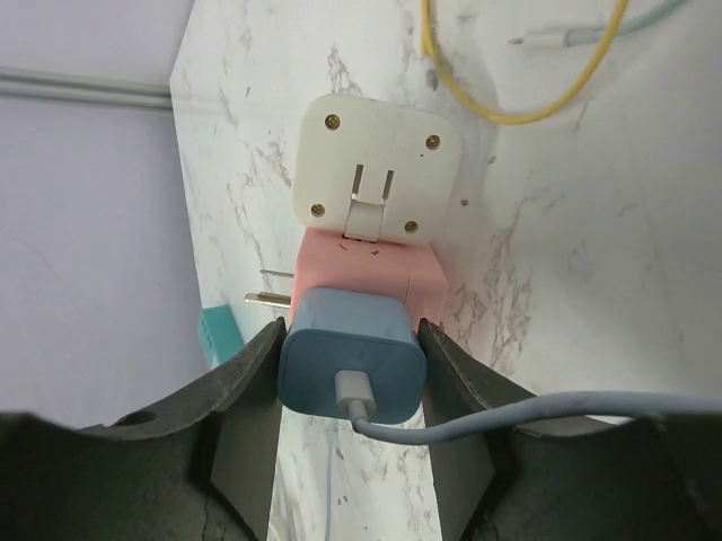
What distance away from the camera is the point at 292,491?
0.409 metres

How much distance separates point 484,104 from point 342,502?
290 mm

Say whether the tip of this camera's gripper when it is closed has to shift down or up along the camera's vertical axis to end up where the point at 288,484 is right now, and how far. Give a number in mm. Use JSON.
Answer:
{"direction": "down", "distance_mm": 182}

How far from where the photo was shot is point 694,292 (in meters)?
0.128

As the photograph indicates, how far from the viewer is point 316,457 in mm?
358

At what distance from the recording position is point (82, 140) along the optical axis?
622 mm

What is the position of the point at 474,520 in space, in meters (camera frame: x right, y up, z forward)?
(0.021, -0.044, 0.078)

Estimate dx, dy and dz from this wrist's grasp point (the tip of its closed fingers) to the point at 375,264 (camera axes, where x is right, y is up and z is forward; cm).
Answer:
(0.8, 2.4, 2.0)

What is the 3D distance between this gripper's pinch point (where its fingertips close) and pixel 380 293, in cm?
2.4

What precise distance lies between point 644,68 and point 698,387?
0.097 metres

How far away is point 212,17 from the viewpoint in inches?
18.20

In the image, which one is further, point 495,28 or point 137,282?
point 137,282

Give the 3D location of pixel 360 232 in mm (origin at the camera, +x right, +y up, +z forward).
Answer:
(1, 17, 190)

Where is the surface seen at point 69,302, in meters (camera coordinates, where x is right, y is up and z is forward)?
(-0.388, -0.042, 0.586)

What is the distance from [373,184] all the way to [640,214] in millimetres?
95

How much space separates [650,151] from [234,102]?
1.276 feet

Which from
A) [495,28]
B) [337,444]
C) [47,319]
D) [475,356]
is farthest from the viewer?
[47,319]

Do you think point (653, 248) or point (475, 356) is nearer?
point (653, 248)

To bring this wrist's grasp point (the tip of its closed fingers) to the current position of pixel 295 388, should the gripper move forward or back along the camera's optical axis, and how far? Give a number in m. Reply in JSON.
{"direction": "back", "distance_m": 0.023}

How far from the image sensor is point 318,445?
1.154 feet

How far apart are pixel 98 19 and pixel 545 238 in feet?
1.904

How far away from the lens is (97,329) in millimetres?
598

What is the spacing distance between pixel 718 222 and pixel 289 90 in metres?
0.287

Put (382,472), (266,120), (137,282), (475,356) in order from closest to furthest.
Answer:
(475,356)
(382,472)
(266,120)
(137,282)

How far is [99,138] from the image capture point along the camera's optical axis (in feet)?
2.084

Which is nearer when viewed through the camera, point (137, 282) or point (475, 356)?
point (475, 356)

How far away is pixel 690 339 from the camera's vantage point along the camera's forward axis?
13.0cm
